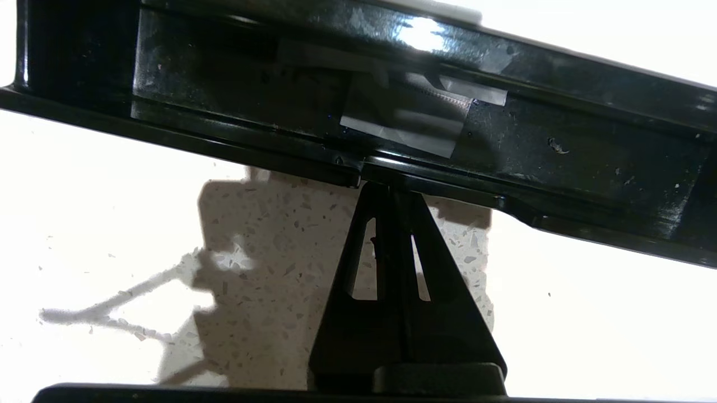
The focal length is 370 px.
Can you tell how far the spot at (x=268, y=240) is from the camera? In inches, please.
6 inches

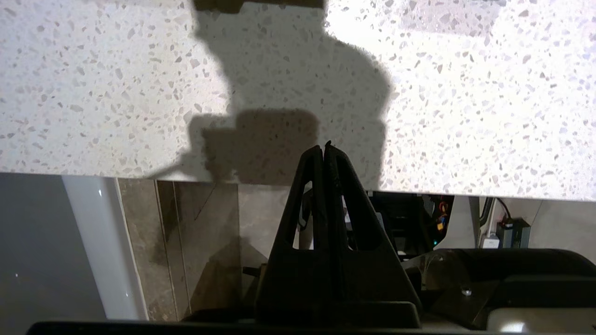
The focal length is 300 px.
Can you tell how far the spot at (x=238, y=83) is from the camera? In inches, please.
7 inches

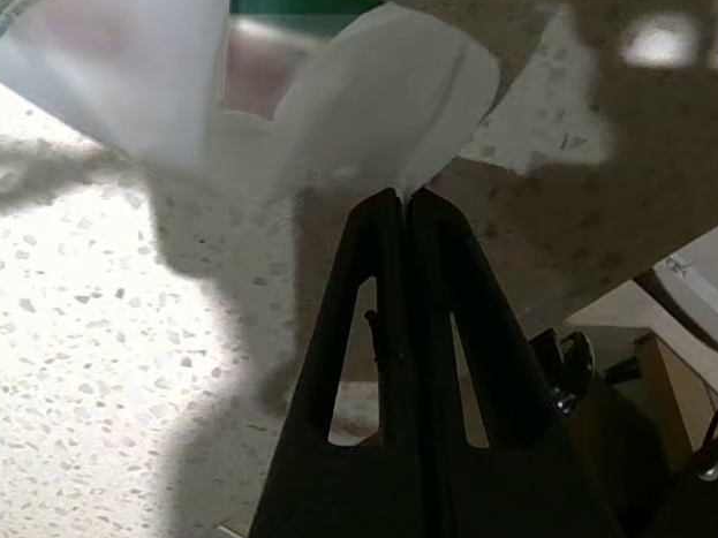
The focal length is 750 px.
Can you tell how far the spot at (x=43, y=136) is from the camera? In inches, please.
6 inches

